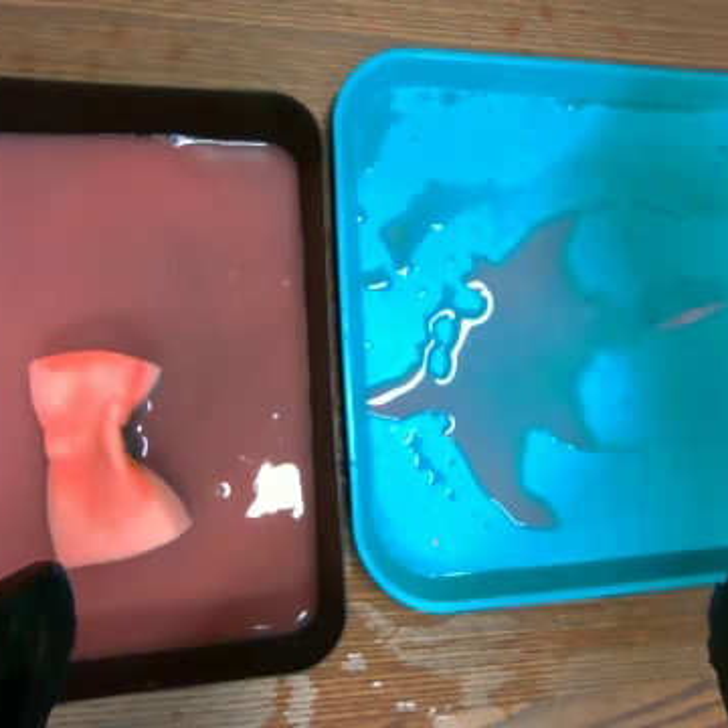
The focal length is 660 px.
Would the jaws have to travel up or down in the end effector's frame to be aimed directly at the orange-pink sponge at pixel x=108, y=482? It's down in the gripper's frame.
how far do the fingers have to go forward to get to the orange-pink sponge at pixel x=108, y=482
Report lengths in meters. About 0.16 meters along the axis.
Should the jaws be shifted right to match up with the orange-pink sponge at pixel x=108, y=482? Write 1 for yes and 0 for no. 0
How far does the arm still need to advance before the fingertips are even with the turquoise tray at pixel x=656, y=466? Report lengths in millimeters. 242 millimeters from the fingertips.
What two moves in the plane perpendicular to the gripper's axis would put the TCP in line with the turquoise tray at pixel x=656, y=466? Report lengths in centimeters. The gripper should go 15 centimeters right and 14 centimeters down.
